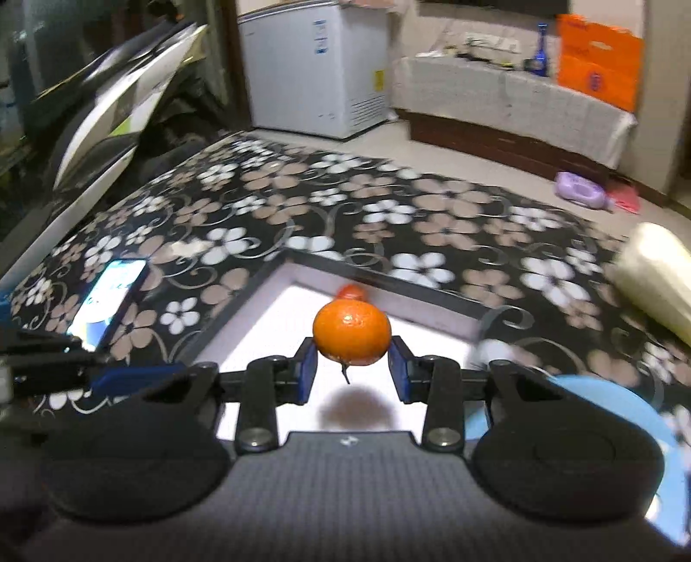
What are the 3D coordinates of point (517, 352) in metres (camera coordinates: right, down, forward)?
(0.135, 0.069, 0.228)

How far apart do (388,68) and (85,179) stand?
184.8 centimetres

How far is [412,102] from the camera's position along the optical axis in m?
1.606

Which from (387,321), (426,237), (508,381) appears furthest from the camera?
(426,237)

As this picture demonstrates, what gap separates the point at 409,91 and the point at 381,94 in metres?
0.371

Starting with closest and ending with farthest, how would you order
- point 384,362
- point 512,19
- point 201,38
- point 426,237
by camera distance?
1. point 384,362
2. point 426,237
3. point 201,38
4. point 512,19

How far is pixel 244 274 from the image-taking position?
0.319 meters

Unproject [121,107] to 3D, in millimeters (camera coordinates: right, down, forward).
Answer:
(-729, -505, 733)

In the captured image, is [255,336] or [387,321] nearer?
[387,321]

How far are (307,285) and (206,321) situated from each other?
0.332ft

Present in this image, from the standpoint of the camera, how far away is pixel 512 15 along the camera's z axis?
4.045 feet

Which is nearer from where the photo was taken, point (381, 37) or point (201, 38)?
point (201, 38)

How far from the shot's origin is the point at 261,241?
35.9cm

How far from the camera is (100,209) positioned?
81.5 cm

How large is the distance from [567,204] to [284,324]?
146.4cm

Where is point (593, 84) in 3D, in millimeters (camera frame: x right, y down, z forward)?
(1113, -833, 970)

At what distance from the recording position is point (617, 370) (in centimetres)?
19.8

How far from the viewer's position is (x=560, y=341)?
0.757 ft

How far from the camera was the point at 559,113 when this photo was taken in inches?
45.23

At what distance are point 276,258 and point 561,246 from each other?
0.320 meters

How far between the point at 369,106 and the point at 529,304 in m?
1.861

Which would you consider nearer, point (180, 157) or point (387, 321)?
point (387, 321)

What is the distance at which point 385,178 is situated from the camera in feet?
1.496
